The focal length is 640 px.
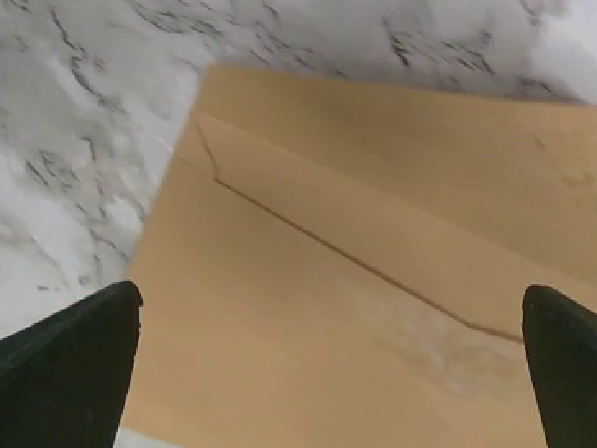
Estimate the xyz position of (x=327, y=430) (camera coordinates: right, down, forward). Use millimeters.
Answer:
(10, 73, 228)

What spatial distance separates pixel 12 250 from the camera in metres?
0.22

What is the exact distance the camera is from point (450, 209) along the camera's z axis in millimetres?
201

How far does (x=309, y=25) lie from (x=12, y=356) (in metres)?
0.12

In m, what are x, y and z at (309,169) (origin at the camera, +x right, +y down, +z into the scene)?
(0.004, -0.017, 0.201)

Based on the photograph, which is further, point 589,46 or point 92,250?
point 92,250

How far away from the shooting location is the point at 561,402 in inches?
4.68

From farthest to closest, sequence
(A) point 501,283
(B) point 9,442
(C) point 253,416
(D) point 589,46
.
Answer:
(C) point 253,416 > (A) point 501,283 > (D) point 589,46 > (B) point 9,442

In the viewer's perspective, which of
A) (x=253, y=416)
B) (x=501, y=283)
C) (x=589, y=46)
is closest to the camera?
(x=589, y=46)

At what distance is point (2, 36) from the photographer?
19.6 cm

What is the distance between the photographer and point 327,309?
0.21 meters

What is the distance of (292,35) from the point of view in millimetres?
190

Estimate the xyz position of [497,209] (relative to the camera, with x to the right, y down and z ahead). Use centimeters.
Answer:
(6.4, -0.5, 20.0)

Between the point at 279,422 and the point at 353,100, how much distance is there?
0.12m

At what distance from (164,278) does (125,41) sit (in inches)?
2.93

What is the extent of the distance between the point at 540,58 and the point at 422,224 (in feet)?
0.20

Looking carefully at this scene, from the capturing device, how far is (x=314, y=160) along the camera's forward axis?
0.20 meters

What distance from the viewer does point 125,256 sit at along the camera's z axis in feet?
0.70

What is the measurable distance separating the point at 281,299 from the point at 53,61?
10.1 cm

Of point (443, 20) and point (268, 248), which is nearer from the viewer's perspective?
point (443, 20)

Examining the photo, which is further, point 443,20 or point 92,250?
point 92,250

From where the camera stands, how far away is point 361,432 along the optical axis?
228 millimetres
